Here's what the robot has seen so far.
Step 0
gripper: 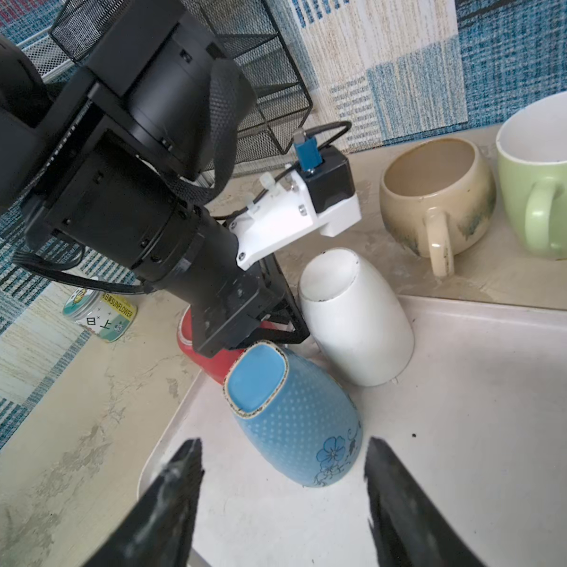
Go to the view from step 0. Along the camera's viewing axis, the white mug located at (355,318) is 244 millimeters out.
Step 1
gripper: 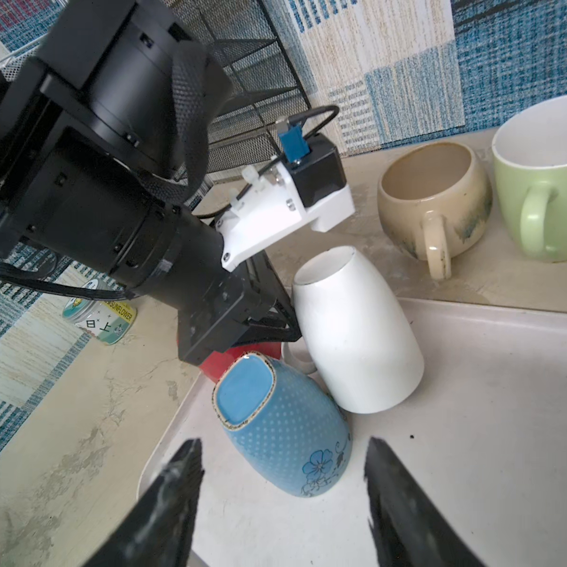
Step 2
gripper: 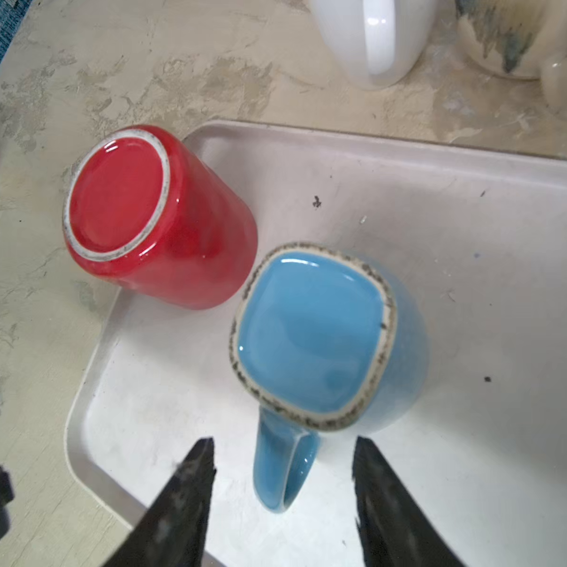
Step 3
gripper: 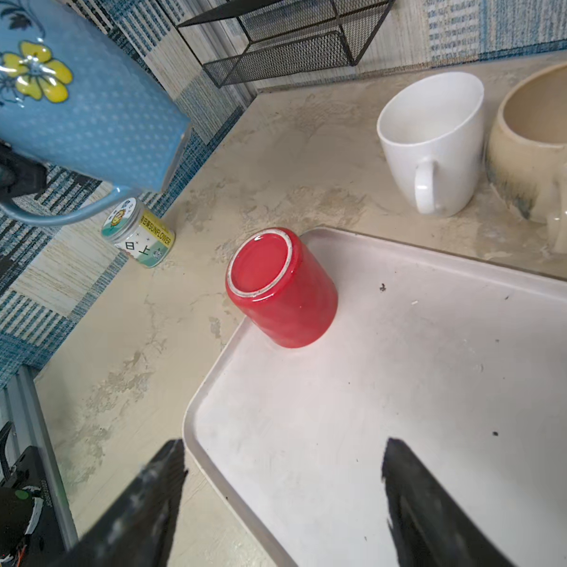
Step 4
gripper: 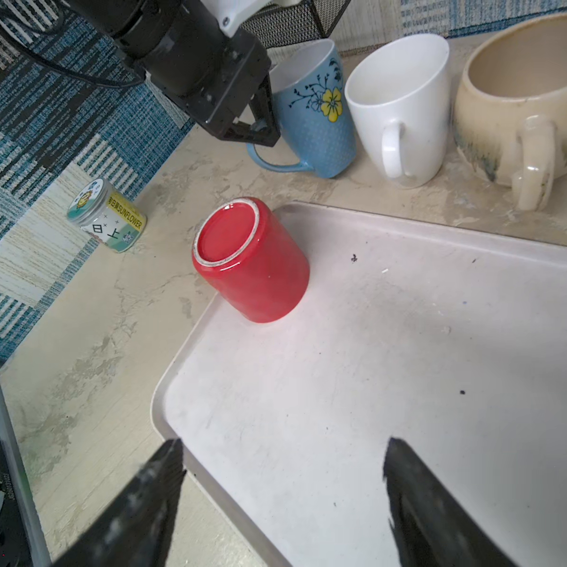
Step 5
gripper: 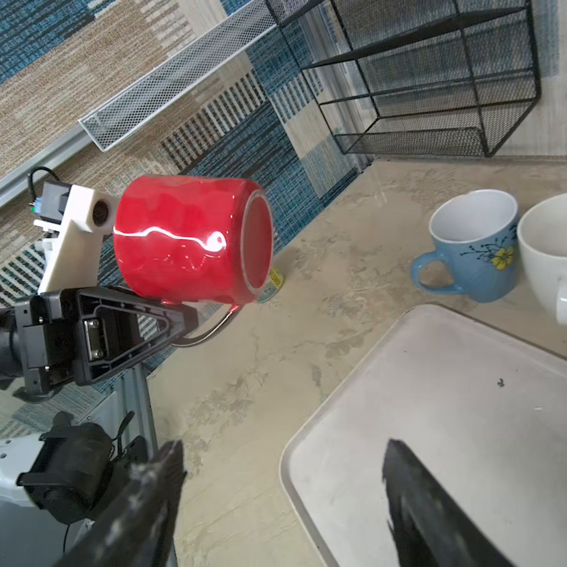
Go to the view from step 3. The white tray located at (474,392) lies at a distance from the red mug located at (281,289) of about 164 millimeters.
